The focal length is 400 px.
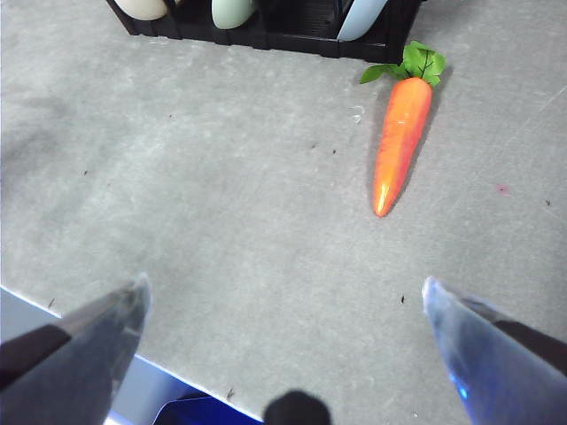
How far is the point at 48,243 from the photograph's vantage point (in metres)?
0.45

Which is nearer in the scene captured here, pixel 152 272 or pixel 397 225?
pixel 397 225

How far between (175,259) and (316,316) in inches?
6.04

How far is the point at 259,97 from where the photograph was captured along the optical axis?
0.47 m

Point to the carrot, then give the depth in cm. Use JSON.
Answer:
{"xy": [400, 142], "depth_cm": 36.7}

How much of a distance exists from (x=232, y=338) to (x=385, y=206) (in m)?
0.18

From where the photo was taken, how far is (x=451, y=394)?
11.64 inches

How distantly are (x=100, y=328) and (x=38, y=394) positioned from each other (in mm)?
22

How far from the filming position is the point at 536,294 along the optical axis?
311 millimetres

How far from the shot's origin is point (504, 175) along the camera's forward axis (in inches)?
14.12

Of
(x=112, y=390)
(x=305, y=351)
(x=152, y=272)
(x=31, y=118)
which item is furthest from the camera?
(x=31, y=118)

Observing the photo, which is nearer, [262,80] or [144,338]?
[144,338]

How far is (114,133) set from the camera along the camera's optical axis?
49.9 centimetres

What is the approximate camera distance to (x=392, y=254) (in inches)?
13.82

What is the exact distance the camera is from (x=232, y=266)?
0.38 m

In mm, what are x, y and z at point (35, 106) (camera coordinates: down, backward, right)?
(-146, -560, -356)

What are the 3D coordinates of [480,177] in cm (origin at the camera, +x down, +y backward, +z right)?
(-3.1, -36.3, 17.2)

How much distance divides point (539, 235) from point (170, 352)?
0.33 meters
